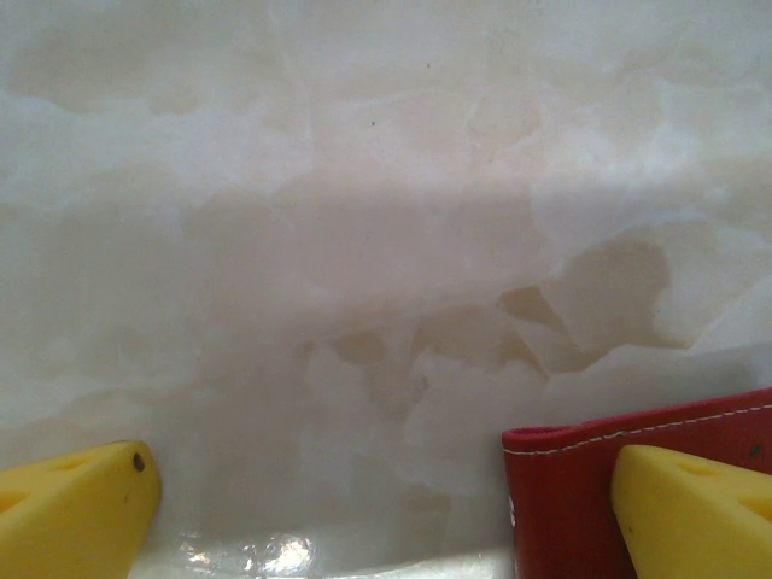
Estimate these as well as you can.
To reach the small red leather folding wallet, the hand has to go right.
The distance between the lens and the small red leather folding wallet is 4 inches.
